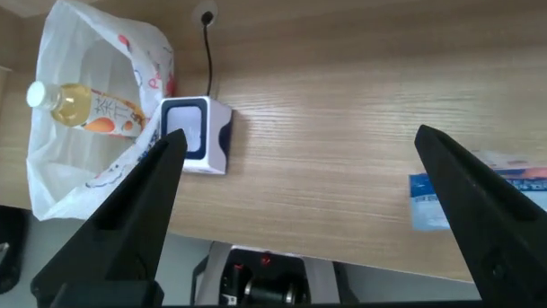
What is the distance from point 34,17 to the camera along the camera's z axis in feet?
2.48

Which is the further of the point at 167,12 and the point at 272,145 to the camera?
the point at 167,12

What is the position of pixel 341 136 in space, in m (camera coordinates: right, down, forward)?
(0.098, -0.026, 0.415)

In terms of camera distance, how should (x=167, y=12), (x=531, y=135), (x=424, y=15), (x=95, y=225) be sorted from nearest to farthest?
1. (x=95, y=225)
2. (x=531, y=135)
3. (x=424, y=15)
4. (x=167, y=12)

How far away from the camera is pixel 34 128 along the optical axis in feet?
1.59

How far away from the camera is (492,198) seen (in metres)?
0.08

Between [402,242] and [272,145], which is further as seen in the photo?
[272,145]

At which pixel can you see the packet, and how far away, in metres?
(428, 207), 0.223 metres

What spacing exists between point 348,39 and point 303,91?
101 mm

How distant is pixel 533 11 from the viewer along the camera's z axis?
0.35m

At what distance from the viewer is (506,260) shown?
0.243 feet

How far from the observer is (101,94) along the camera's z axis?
45.8 centimetres

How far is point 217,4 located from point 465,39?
1.341 feet

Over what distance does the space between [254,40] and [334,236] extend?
341 mm

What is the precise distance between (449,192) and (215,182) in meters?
0.41

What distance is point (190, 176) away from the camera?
49.8 cm

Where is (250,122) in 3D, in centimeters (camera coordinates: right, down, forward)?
(-3.7, -5.1, 47.4)

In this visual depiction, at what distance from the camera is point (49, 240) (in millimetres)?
1590
